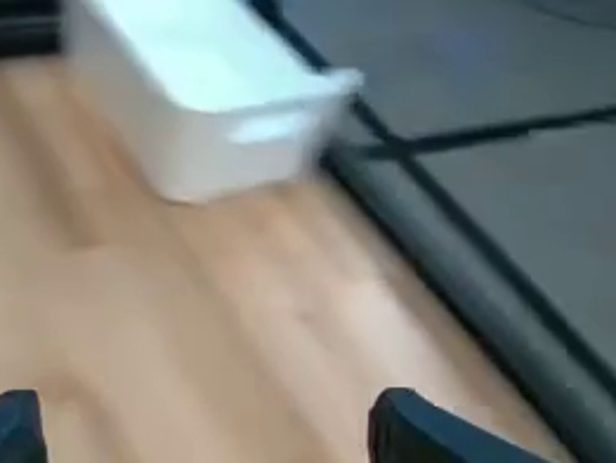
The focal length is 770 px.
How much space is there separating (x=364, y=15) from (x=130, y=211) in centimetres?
239.2

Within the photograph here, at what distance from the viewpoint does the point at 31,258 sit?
43.5 centimetres

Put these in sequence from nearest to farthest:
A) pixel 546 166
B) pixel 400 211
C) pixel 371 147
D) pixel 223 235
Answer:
pixel 223 235
pixel 400 211
pixel 371 147
pixel 546 166

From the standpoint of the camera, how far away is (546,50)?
9.629ft

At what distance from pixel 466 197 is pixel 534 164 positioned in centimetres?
32.5

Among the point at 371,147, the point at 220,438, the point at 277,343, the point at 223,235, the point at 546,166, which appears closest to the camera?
the point at 220,438

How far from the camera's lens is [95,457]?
14.06 inches

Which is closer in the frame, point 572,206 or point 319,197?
point 319,197

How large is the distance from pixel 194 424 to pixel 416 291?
190mm

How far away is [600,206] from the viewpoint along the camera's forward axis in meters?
2.311

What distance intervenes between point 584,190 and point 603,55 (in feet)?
2.876

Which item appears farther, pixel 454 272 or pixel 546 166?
pixel 546 166

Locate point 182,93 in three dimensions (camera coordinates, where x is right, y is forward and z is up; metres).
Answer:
(-0.075, 0.460, 0.082)

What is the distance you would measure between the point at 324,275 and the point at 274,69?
0.175 metres

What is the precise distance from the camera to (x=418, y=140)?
228.9 cm

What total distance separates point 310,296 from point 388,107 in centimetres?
193.5

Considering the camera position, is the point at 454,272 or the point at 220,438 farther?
the point at 454,272

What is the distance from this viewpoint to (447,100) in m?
2.495

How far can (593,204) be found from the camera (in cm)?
231.0

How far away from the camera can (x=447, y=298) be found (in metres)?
0.514

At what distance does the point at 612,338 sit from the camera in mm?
1920

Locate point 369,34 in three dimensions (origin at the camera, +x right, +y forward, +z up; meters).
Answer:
(0.183, 2.667, 0.639)

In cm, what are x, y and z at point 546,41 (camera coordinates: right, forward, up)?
(81.0, 298.2, 65.8)
